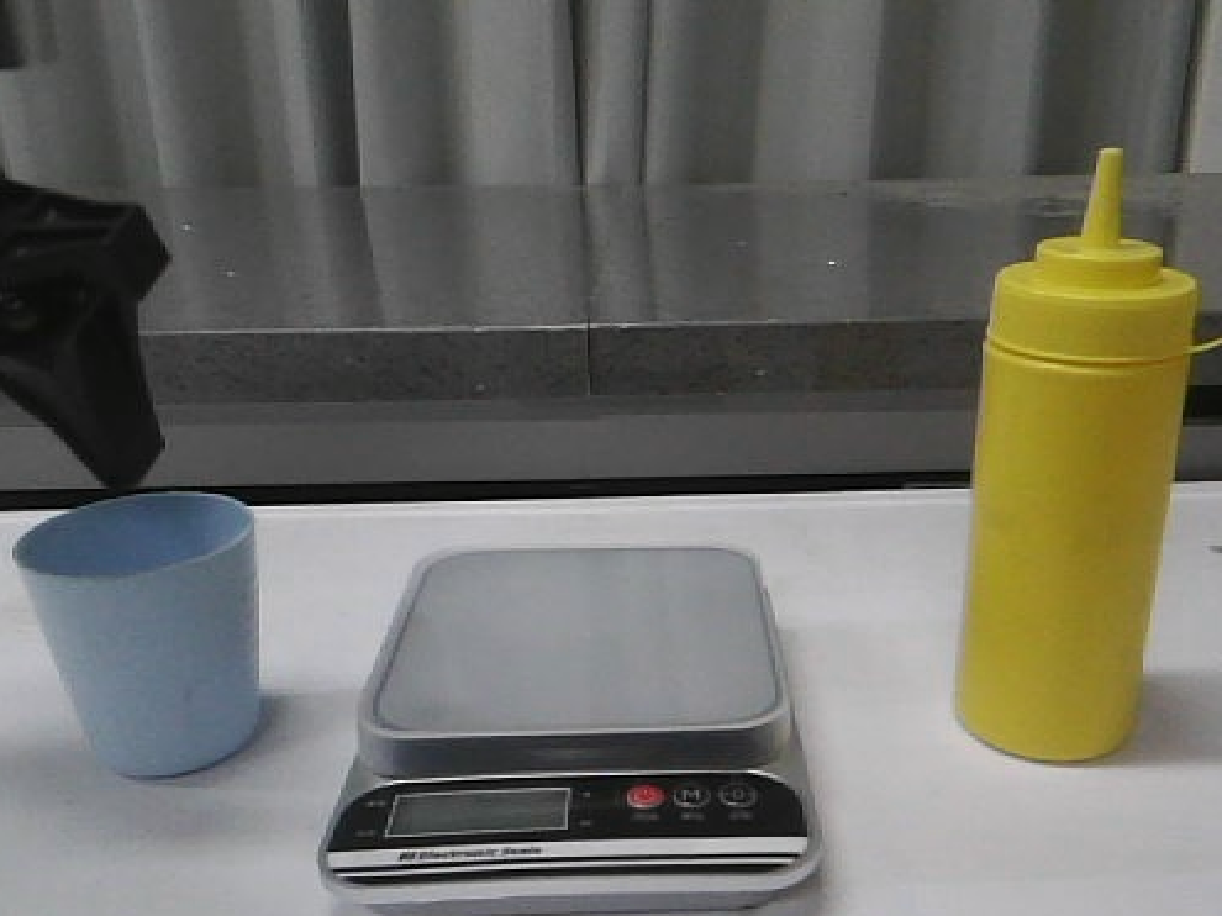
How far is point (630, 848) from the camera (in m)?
0.352
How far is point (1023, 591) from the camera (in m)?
0.402
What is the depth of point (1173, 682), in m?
0.480
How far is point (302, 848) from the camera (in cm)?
39.0
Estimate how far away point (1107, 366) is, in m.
0.369
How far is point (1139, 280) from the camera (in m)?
0.374
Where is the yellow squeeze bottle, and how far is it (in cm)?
(1092, 341), 36.9 cm
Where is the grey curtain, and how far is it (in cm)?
(211, 92), 120.2 cm
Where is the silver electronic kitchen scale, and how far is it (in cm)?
(541, 719), 39.3 cm
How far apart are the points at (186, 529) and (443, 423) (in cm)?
22.6
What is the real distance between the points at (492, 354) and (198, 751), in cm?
28.2
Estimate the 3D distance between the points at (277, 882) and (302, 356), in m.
0.338
